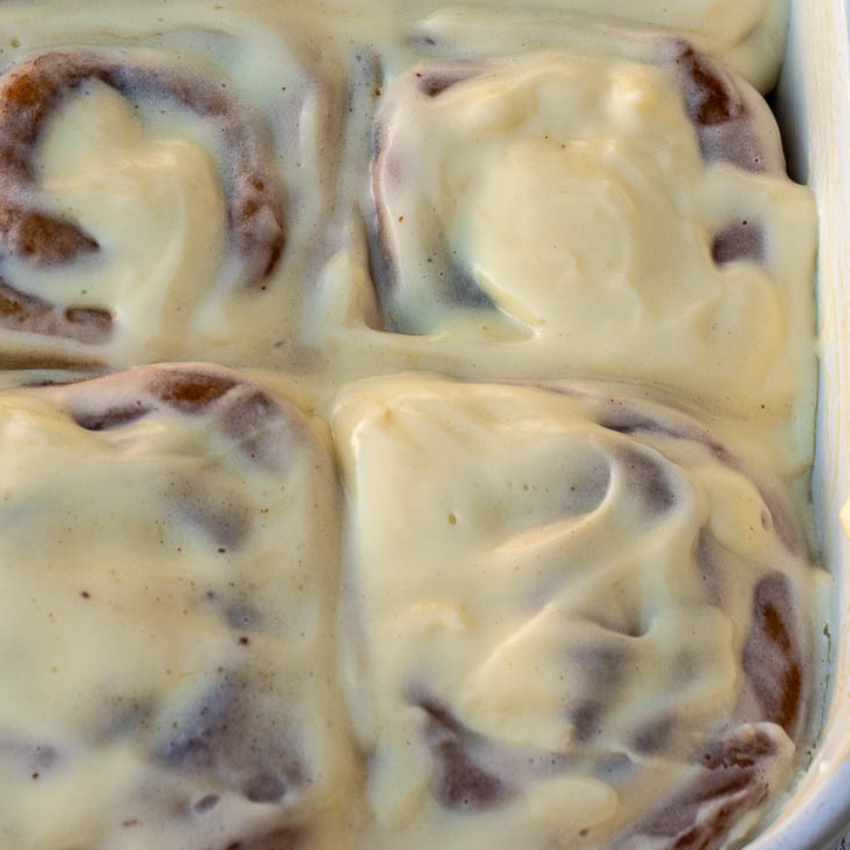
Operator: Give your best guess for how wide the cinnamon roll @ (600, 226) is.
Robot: 8.0 centimeters
